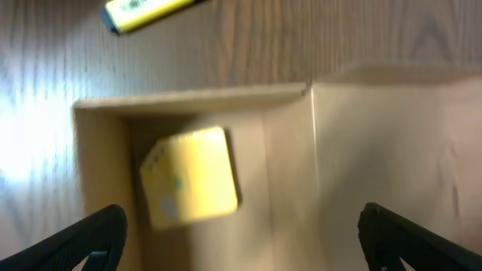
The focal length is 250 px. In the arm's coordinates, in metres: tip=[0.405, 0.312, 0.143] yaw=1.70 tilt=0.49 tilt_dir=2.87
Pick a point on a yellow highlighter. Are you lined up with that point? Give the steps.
Yellow highlighter: at (126, 14)
Spot straight below the gripper: (210, 173)
Error right in the image ≈ -0.074 m
Error up in the image ≈ 0.142 m
Image right, in the arm's axes = (cos(yaw), sin(yaw)) = (cos(1.70), sin(1.70)) = (-0.129, 0.992)
Image up, in the arm's axes = (-sin(yaw), cos(yaw)) = (-0.992, -0.129)
Move = error right · image right + error up · image up = -0.074 · (-0.129, 0.992) + 0.142 · (-0.992, -0.129) = (-0.131, -0.092) m
New position = tip + move = (0.405, 0.312) + (-0.131, -0.092) = (0.274, 0.220) m
Distance to move = √((-0.131)² + (-0.092)²) = 0.160 m
Lined up (within 0.02 m)? 0.160 ≥ 0.02, so no
